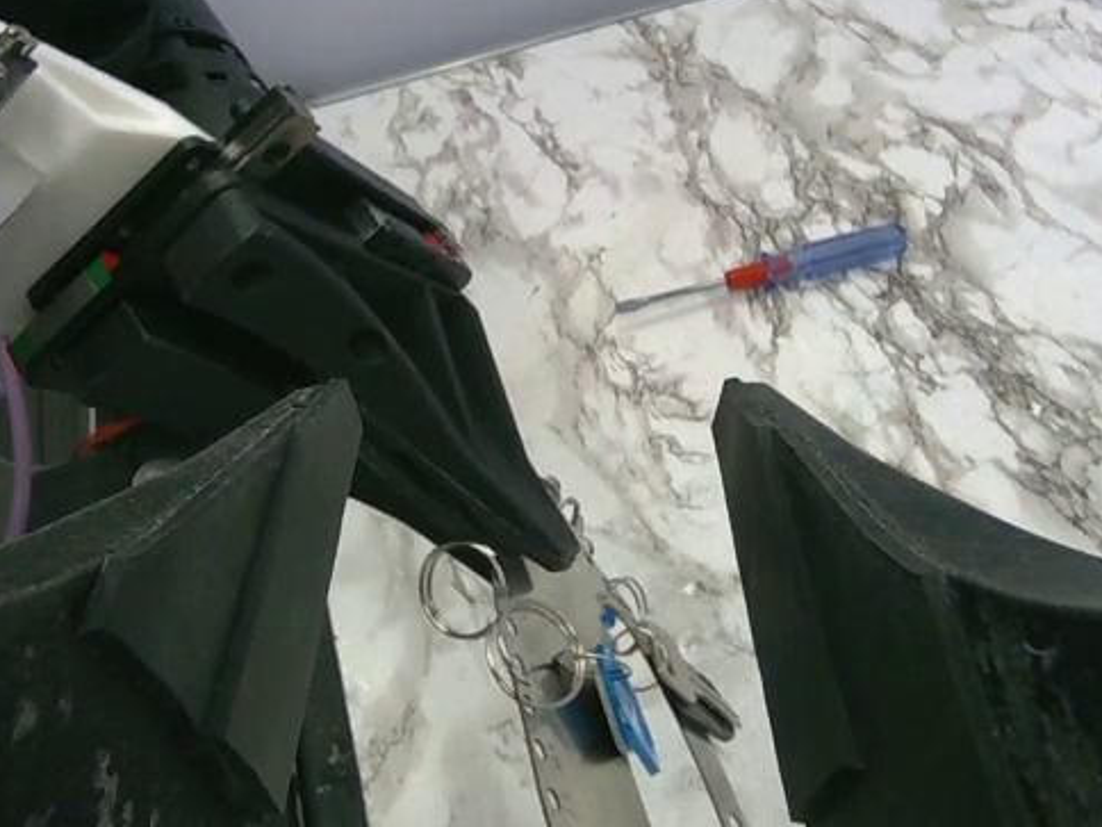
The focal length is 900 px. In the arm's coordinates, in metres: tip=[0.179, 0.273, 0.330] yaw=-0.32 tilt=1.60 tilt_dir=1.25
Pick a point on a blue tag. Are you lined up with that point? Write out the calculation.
Blue tag: pixel (622, 700)
Going straight down, the gripper lands at: (566, 609)
Offset right in the image ~ 0.012 m
Offset up in the image ~ -0.020 m
Image right, in the arm's axes = (cos(yaw), sin(yaw)) = (cos(-0.32), sin(-0.32)) = (0.949, -0.315)
Image up, in the arm's axes = (-sin(yaw), cos(yaw)) = (0.315, 0.949)
Move = offset right * image right + offset up * image up = 0.012 * (0.949, -0.315) + (-0.020) * (0.315, 0.949) = (0.005, -0.023) m
Target = tip + move = (0.179, 0.273) + (0.005, -0.023) = (0.184, 0.250) m
Length of the move = sqrt(0.005**2 + (-0.023)**2) = 0.024 m
Lined up (within 0.02 m)? 0.024 >= 0.02, so no
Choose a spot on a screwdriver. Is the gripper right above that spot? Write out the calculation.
Screwdriver: pixel (825, 258)
Going straight down, the gripper lands at: (566, 609)
Offset right in the image ~ 0.152 m
Offset up in the image ~ 0.301 m
Image right, in the arm's axes = (cos(yaw), sin(yaw)) = (cos(-0.32), sin(-0.32)) = (0.949, -0.315)
Image up, in the arm's axes = (-sin(yaw), cos(yaw)) = (0.315, 0.949)
Move = offset right * image right + offset up * image up = 0.152 * (0.949, -0.315) + 0.301 * (0.315, 0.949) = (0.239, 0.238) m
Target = tip + move = (0.179, 0.273) + (0.239, 0.238) = (0.418, 0.511) m
Length of the move = sqrt(0.239**2 + 0.238**2) = 0.337 m
Lined up (within 0.02 m)? 0.337 >= 0.02, so no
